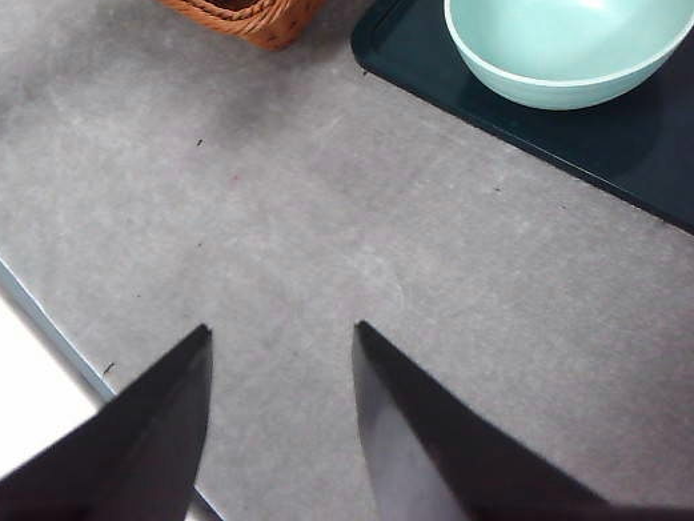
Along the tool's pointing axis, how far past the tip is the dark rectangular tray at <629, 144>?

Approx. 20.2 cm.

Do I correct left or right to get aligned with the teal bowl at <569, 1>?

Hmm, right.

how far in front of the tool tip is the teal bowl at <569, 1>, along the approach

Estimated 27.1 cm.

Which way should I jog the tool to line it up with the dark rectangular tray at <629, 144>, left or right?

I'm going with right.

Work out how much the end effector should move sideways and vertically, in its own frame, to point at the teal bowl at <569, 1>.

Go 17.1 cm to the right and 5.2 cm up.

